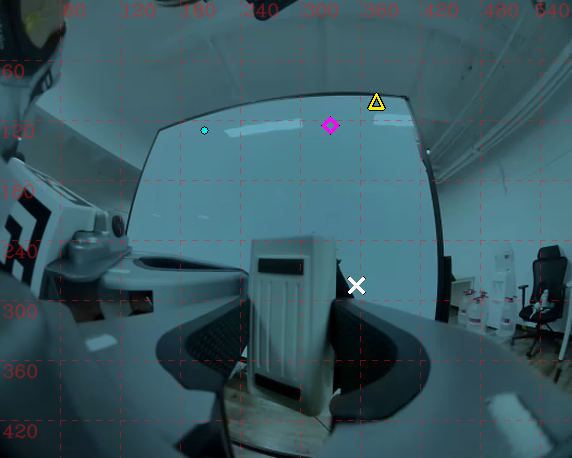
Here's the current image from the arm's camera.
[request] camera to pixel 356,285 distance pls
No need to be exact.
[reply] 16 in
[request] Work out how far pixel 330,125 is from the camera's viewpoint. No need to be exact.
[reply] 20 in
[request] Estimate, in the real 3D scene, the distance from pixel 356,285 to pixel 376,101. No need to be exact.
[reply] 26 in
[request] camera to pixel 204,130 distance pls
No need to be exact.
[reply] 25 in
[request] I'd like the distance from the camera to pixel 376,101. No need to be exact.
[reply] 19 in
